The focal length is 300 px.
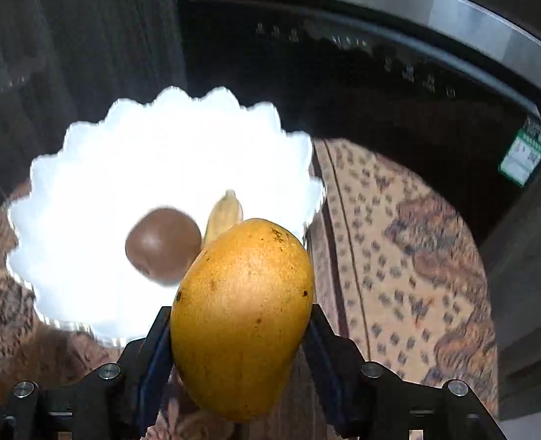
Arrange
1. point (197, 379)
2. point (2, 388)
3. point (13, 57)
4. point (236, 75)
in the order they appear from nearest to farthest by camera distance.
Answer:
point (197, 379) < point (2, 388) < point (13, 57) < point (236, 75)

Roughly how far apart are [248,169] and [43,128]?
1.160 feet

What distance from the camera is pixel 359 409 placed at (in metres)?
0.062

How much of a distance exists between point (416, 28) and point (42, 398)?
0.413m

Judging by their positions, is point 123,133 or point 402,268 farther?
point 123,133

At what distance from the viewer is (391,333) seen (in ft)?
0.756

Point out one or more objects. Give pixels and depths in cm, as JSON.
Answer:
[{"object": "white bowl", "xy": [77, 198], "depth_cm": 27.0}, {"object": "mango", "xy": [243, 319], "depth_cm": 9.1}]

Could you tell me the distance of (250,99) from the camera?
1.628ft

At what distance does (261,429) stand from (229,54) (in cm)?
50.4

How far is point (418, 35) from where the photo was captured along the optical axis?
0.275 metres

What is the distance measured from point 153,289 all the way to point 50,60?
385mm

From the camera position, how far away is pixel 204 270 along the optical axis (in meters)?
0.101

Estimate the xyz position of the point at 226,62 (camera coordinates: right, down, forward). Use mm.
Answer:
(-69, -266, 464)

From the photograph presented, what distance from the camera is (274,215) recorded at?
0.268 meters

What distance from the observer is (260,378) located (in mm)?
90

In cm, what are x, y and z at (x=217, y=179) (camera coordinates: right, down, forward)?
(-5.4, -4.3, 31.2)

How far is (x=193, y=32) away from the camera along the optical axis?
1.472 feet

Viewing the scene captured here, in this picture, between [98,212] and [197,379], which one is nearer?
[197,379]
